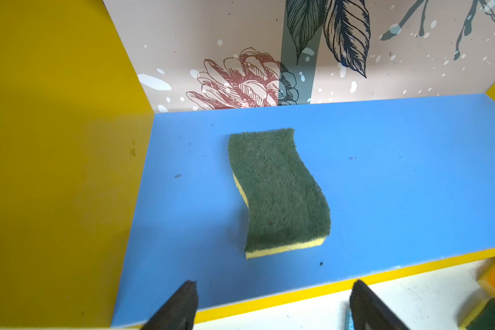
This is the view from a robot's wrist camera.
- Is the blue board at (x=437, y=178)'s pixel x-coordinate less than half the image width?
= no
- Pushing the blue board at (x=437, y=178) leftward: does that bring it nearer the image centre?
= yes
